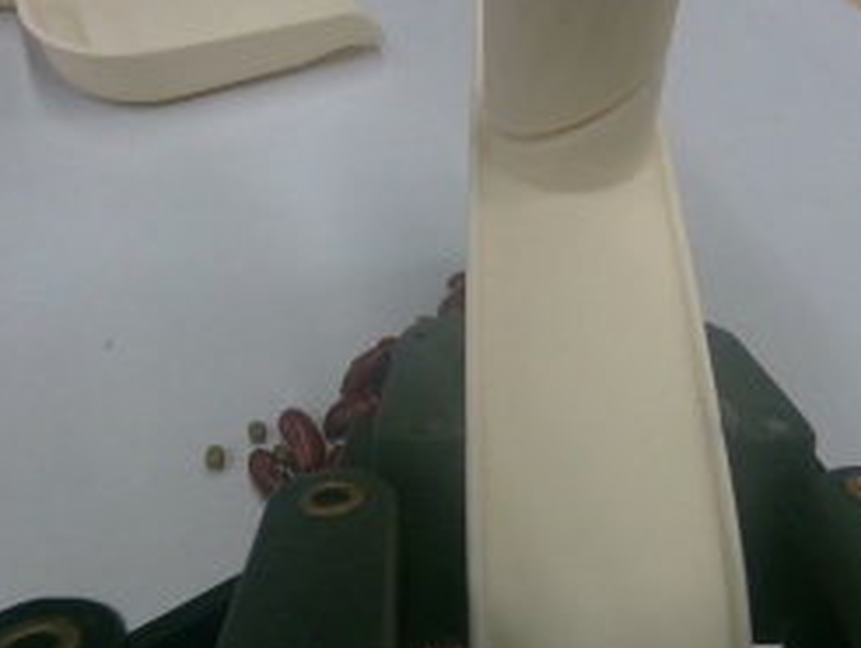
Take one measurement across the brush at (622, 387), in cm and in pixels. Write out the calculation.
Actual span: about 2.6 cm
Edges: (465, 393), (714, 385)
Apparent span = sqrt((714 - 465)^2 + (393 - 385)^2) = 249 px
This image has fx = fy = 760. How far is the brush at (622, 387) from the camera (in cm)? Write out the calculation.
Distance = focal length * actual span / apparent span = 760 * 2.6 / 249 = 7.9 cm
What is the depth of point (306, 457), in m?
0.170
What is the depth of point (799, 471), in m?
0.081
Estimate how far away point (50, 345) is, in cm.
18.7
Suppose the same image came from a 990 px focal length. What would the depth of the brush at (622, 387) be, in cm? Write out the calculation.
Distance = focal length * actual span / apparent span = 990 * 2.6 / 249 = 10.3 cm
